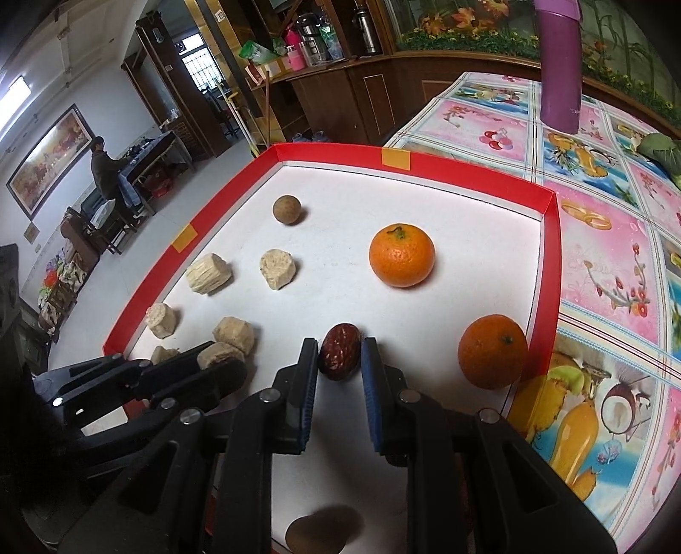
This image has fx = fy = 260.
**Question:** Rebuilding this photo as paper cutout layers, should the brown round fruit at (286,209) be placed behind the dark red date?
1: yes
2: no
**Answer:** 1

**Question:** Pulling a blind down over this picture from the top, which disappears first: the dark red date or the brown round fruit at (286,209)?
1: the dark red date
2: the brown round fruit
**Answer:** 2

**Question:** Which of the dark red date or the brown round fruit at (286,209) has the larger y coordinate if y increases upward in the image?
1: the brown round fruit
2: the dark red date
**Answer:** 1

